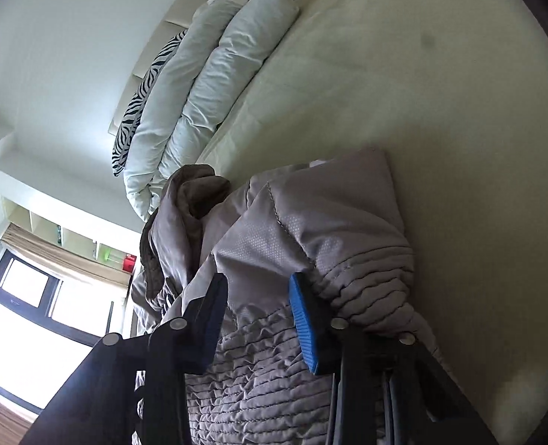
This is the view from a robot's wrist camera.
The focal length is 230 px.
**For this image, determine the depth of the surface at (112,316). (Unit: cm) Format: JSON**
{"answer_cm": 179.4}

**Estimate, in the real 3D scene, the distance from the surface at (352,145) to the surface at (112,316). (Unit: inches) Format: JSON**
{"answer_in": 102.0}

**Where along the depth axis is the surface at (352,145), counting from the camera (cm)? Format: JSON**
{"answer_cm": 15.8}

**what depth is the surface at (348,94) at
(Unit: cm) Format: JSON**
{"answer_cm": 18.0}

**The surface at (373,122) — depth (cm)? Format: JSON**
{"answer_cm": 14.6}

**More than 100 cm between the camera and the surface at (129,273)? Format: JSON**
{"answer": true}

